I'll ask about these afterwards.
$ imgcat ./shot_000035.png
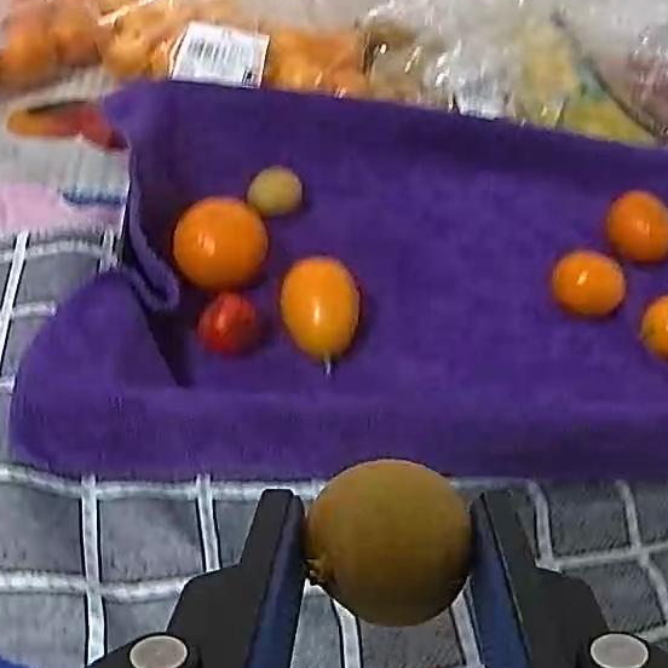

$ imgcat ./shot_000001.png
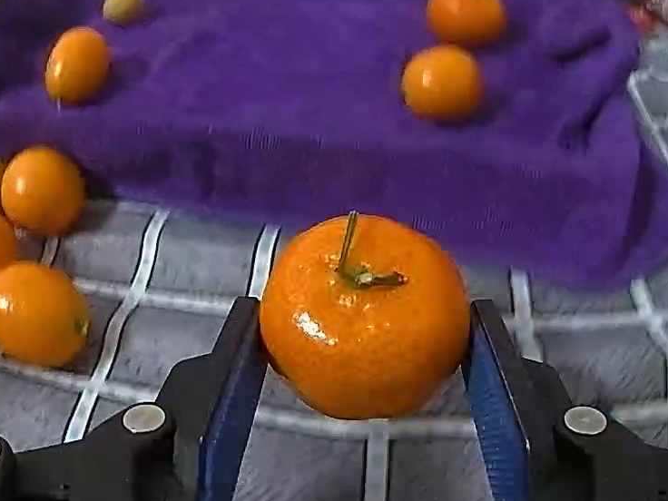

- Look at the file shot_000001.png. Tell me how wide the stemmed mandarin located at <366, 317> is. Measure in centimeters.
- Around 4.1 cm.
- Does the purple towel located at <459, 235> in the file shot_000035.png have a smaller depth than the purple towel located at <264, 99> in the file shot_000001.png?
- No.
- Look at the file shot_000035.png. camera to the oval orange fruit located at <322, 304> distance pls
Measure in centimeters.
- Around 29.4 cm.
